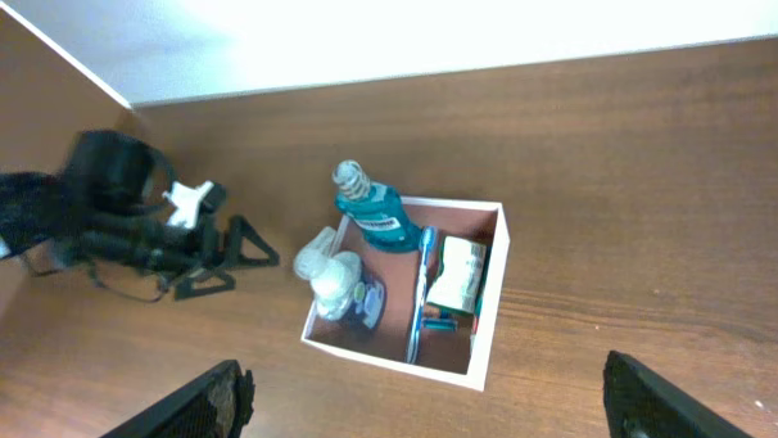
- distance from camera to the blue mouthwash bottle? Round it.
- Relative to the camera, the blue mouthwash bottle sits at a depth of 47 centimeters.
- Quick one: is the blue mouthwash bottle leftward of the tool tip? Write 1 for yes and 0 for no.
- 1
